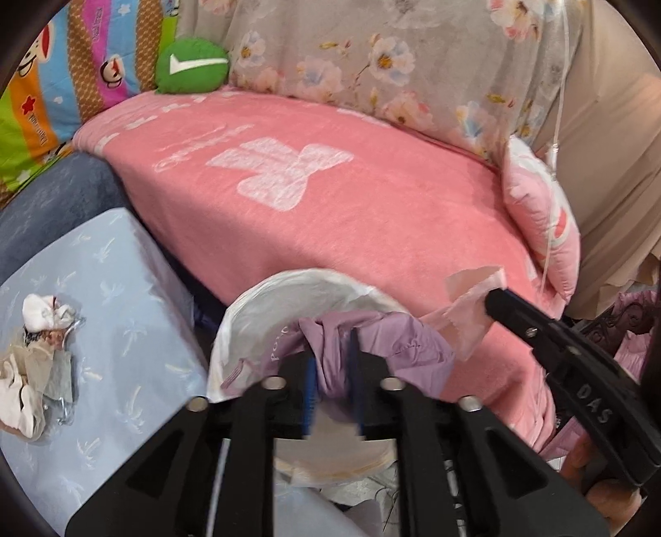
Need to know if the white-lined bin located at [289, 298] is further from the camera than the point at [227, 424]. -> yes
Need to know if the light blue stool located at [124, 310] is further from the camera than the point at [477, 236]. -> no
Need to know if the point at [120, 262] is further from the camera than the point at [172, 205]. -> no
Need to know if the point at [460, 372] is further from the camera than the point at [183, 255]. -> no
How far apart, point to point, are the light blue stool located at [124, 310] and the white-lined bin located at [289, 298]? (in cm) Number only. -> 23.2
How far from the camera would you say the point at [379, 279] is? (in cm) Number only. -> 32.4
